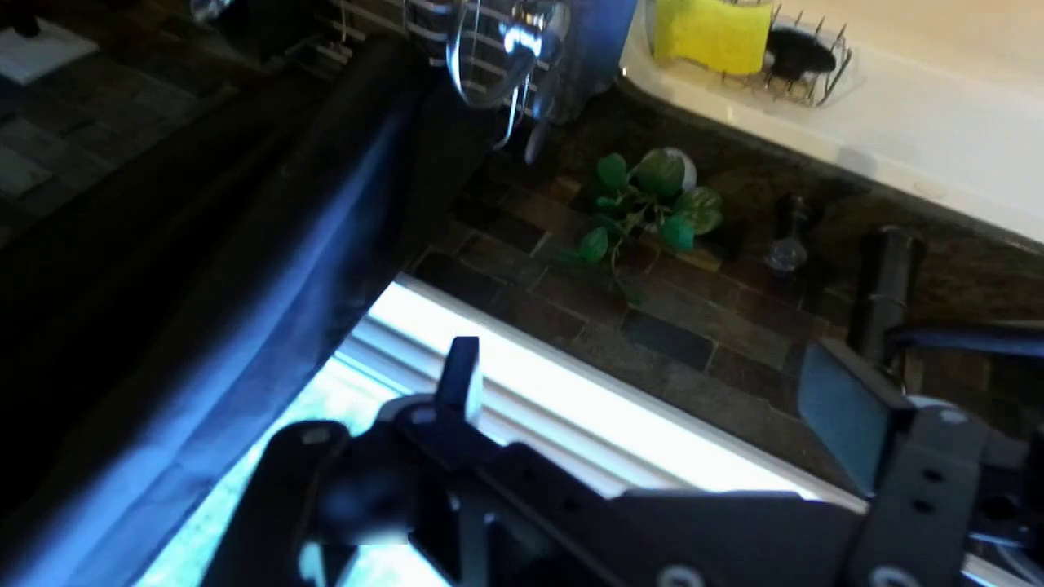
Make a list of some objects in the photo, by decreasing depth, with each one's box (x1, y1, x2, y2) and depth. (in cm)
- white sink: [621, 0, 1044, 243]; 66.5 cm
- metal dish rack: [720, 5, 852, 107]; 64.1 cm
- green potted plant: [561, 148, 723, 304]; 62.6 cm
- clear glass: [765, 237, 807, 273]; 60.9 cm
- window: [139, 276, 865, 587]; 60.7 cm

